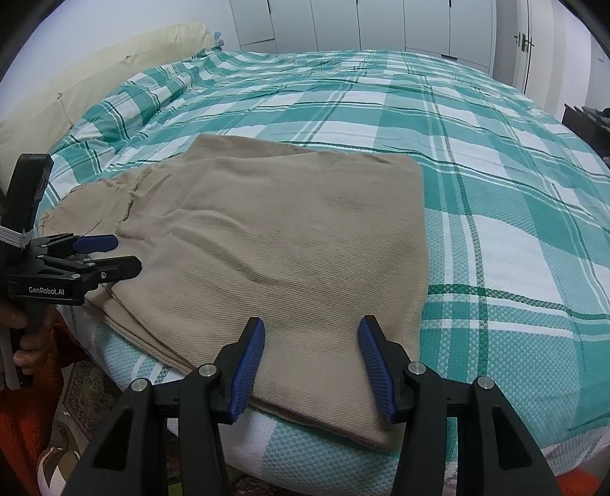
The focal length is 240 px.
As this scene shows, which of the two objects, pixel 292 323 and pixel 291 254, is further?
pixel 291 254

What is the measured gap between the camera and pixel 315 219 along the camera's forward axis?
5.98 inches

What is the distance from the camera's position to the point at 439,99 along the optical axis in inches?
14.82

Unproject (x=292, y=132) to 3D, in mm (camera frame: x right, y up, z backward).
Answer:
(-19, 167, -318)

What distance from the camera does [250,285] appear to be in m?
0.131

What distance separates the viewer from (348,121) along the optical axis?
1.044 feet

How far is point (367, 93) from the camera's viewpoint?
15.91 inches

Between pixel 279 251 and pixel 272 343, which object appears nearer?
pixel 272 343

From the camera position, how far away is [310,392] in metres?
0.091

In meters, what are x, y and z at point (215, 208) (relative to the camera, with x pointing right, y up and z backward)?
(-0.069, 0.031, -0.176)

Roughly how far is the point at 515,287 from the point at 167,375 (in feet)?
0.768

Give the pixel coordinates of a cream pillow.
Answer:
(91,83)

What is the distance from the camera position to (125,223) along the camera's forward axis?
221 millimetres

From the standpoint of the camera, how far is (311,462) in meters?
0.083

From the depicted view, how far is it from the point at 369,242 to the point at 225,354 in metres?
0.097

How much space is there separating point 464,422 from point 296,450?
0.079 metres

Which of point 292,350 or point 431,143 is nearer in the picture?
point 292,350

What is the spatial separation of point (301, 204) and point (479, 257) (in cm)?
13.3

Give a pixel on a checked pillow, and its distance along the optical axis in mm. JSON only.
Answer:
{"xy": [142, 102], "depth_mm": 596}
